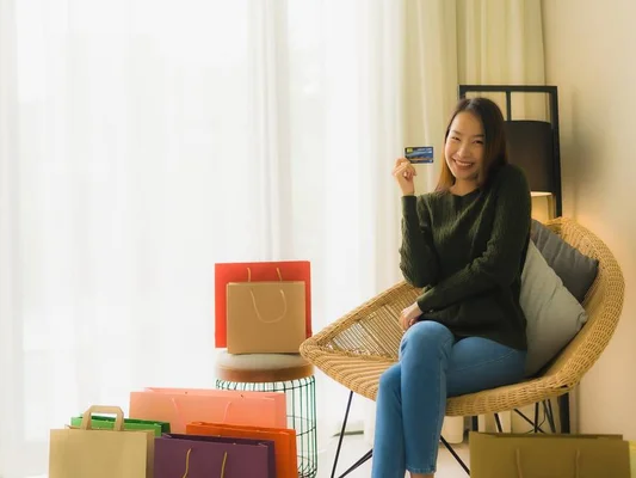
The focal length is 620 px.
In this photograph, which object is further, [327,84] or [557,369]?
[327,84]

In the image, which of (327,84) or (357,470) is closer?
(357,470)

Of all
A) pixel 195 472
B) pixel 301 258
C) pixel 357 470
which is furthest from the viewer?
pixel 301 258

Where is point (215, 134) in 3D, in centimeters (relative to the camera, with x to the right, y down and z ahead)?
(-43, -43, 257)

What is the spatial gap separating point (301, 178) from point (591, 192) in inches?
45.3

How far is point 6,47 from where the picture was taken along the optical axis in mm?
2389

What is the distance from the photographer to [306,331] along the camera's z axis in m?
2.07

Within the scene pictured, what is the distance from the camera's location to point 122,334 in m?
2.50

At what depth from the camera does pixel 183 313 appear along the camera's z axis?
255 cm

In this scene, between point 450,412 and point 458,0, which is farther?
point 458,0

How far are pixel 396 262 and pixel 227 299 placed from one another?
78 cm

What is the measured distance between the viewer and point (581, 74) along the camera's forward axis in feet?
7.54

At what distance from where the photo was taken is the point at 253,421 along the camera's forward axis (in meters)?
1.66

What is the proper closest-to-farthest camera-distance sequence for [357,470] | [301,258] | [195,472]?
1. [195,472]
2. [357,470]
3. [301,258]

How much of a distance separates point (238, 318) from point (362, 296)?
683 mm

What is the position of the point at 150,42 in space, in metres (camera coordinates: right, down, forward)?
(-0.68, -0.80, 2.52)

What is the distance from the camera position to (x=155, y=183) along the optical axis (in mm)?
2533

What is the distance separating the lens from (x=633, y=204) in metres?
1.97

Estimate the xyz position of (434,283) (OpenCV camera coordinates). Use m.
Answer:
(0.34, 0.13, 1.80)

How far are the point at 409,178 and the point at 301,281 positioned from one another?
55 centimetres

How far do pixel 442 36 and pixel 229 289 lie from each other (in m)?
1.37

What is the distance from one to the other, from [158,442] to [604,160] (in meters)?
1.72

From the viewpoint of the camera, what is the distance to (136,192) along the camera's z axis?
8.25 ft
